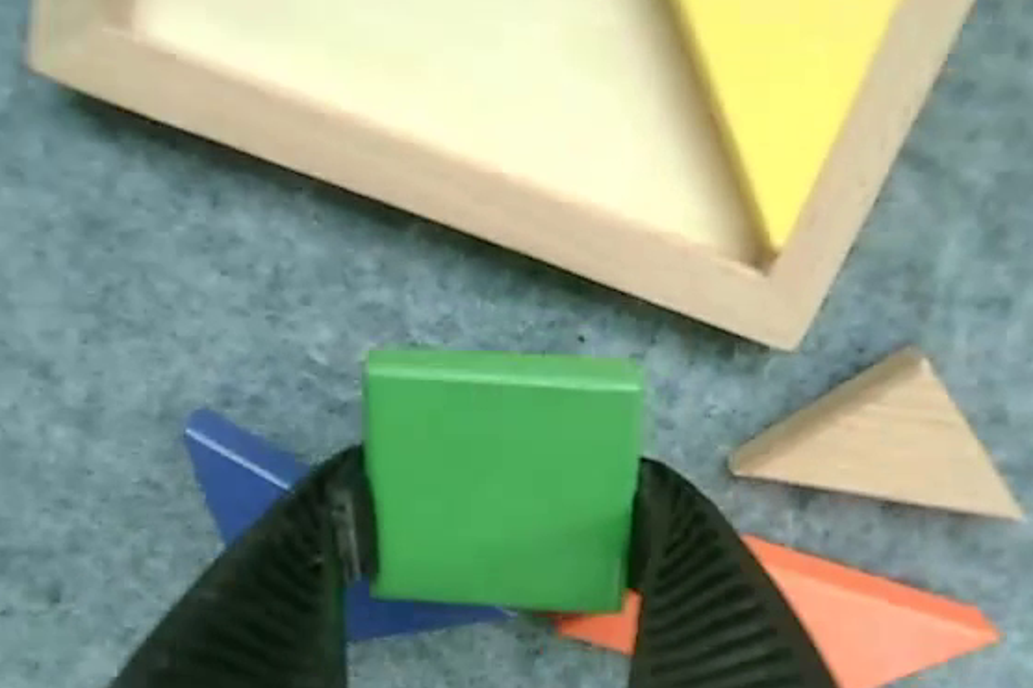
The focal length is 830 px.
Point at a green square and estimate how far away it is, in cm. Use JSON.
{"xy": [503, 473], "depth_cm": 11.5}
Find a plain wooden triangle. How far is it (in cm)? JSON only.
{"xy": [881, 442], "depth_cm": 13.2}
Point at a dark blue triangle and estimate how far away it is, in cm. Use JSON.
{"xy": [256, 470], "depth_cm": 13.9}
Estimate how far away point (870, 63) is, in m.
0.12
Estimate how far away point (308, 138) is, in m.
0.12
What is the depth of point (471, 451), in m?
0.11
